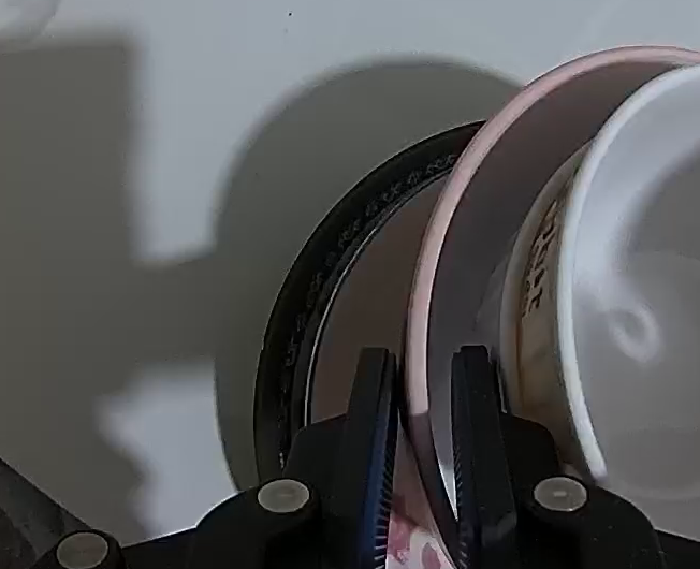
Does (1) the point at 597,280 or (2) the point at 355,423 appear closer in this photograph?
(2) the point at 355,423

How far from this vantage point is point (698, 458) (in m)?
0.15

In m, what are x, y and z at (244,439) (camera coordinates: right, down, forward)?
(-0.033, 0.048, 0.199)

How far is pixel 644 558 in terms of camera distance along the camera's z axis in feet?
0.21

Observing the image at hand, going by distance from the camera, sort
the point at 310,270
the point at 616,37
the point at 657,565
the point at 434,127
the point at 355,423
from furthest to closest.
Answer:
the point at 616,37 > the point at 434,127 > the point at 310,270 > the point at 355,423 > the point at 657,565

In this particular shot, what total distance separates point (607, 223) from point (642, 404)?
4.7 centimetres

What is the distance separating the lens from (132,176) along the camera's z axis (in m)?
0.21

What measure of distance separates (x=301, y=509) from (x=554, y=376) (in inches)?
1.64

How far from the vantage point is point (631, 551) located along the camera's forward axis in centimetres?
6.6

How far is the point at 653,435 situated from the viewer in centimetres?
15.0

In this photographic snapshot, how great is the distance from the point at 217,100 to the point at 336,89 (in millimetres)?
44

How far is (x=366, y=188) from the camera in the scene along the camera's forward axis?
187 millimetres

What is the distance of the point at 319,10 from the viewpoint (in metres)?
0.24

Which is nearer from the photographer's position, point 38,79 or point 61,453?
point 61,453

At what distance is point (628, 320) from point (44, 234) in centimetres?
18.1

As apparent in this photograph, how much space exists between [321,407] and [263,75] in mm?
128

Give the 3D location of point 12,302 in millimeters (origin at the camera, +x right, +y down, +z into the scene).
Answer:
(-111, 9, 198)

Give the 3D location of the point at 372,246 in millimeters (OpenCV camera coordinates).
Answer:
(6, -10, 175)

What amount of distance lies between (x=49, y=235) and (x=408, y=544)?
148 millimetres

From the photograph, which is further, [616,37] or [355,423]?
[616,37]

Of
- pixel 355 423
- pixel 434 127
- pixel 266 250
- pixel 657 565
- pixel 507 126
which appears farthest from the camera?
pixel 434 127

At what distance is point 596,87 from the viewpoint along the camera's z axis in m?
0.13

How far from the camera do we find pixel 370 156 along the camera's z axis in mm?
229
